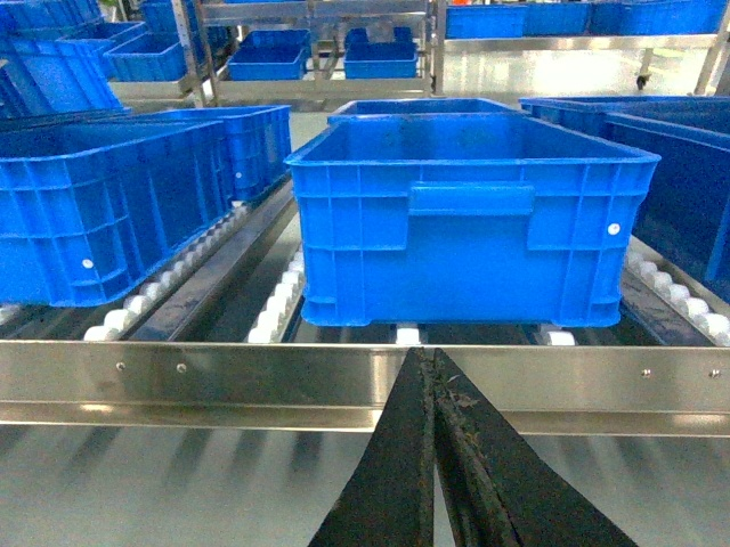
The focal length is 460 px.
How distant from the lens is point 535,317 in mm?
447

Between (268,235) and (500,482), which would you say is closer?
(500,482)

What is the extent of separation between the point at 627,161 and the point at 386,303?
0.24 meters

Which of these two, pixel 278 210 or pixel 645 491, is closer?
pixel 645 491

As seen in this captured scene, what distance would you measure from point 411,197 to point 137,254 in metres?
0.36

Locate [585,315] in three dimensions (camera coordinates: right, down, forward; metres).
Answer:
(0.204, 0.032, 0.440)

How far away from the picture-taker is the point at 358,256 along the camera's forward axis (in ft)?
1.38

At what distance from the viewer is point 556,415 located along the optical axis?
1.308 ft

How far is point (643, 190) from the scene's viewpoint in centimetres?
39.2

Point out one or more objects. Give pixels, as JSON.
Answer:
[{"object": "rail", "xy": [229, 370]}]

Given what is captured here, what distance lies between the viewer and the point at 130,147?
526 mm

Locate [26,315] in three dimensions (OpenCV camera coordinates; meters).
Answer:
(-0.401, 0.038, 0.526)

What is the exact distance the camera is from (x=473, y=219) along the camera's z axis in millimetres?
400

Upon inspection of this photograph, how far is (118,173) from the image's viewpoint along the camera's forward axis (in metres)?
0.51

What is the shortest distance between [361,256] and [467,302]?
0.11m

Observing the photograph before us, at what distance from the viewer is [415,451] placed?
7.0 cm

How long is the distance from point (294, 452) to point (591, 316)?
1.603 ft

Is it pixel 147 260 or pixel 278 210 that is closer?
pixel 147 260
